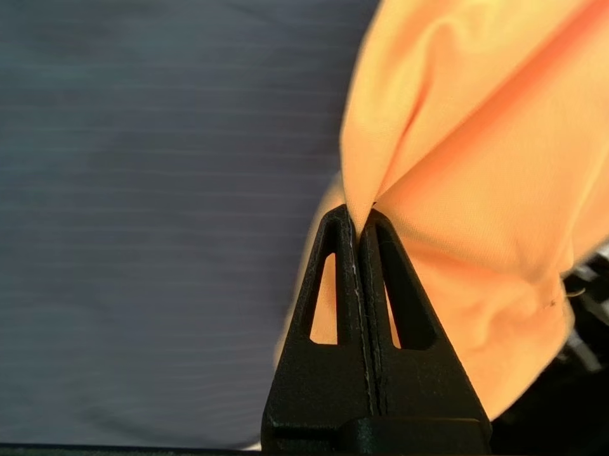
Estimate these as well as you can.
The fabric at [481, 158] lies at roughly fourteen centimetres from the camera.
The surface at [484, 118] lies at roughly thirteen centimetres from the camera.
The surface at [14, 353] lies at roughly sixteen centimetres from the camera.
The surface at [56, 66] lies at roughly thirteen centimetres from the camera.
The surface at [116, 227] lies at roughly fifteen centimetres from the camera.
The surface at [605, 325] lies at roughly fifty-four centimetres from the camera.
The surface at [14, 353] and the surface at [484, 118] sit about twenty centimetres from each other.
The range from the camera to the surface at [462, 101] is thirteen centimetres.
